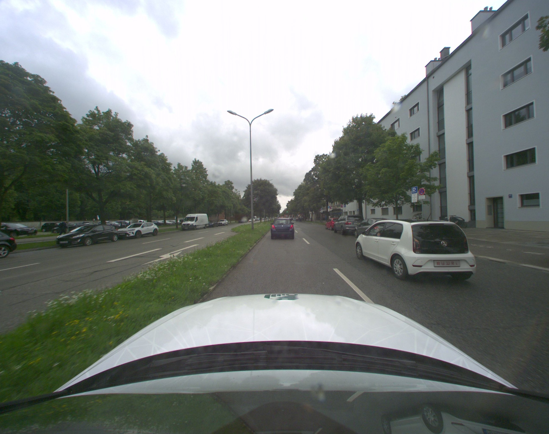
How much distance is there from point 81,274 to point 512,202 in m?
23.7

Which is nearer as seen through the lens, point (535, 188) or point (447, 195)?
point (535, 188)

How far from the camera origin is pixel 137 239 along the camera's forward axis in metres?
18.8

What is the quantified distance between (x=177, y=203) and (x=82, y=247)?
19.8 metres

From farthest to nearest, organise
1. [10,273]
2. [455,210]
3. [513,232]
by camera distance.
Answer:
[455,210] > [513,232] > [10,273]

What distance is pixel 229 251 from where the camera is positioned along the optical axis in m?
7.58

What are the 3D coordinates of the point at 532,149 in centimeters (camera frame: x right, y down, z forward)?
(1739, -445, 1405)

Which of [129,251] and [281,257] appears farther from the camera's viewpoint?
[129,251]

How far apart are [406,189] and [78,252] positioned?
22.0 m

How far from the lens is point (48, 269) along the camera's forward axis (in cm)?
676

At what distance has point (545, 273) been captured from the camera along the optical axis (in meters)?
5.46

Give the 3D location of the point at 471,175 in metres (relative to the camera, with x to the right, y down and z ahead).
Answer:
(16.68, -3.41, 17.73)

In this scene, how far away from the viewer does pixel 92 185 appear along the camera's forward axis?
19103 mm

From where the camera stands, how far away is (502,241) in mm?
10690

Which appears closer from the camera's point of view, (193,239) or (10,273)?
(10,273)

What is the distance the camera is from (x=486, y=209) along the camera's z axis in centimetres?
1610

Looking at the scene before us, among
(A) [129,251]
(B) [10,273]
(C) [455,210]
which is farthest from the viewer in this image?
(C) [455,210]

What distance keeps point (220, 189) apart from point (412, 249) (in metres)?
51.8

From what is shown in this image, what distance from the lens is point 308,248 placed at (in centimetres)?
1020

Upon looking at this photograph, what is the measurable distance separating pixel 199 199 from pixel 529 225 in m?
40.0

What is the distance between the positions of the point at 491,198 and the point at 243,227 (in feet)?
75.0

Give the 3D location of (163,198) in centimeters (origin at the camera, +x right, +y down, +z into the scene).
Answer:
(-1617, -241, 2882)

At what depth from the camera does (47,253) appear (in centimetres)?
1120
